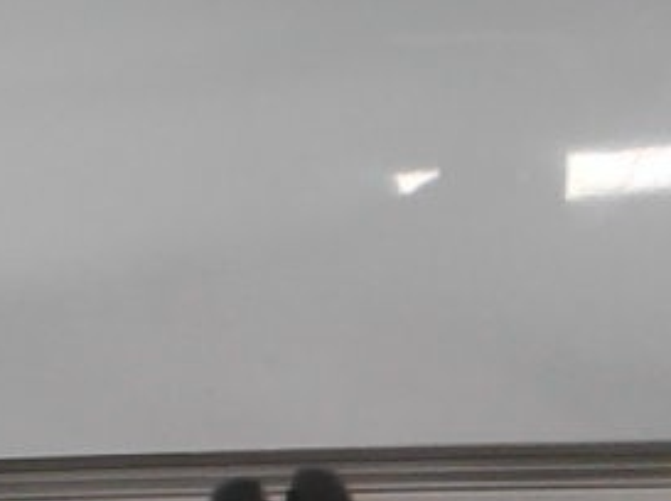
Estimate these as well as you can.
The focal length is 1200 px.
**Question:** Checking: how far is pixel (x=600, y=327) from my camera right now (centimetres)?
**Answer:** 21.2 cm

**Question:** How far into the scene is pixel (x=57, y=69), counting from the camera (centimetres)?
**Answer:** 22.2 cm

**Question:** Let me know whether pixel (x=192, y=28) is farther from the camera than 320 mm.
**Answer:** No

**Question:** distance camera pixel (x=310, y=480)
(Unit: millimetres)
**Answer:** 112 mm

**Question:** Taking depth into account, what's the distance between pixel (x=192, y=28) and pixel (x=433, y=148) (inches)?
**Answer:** 1.9 in

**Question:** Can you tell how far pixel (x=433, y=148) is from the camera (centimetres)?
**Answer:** 21.3 cm

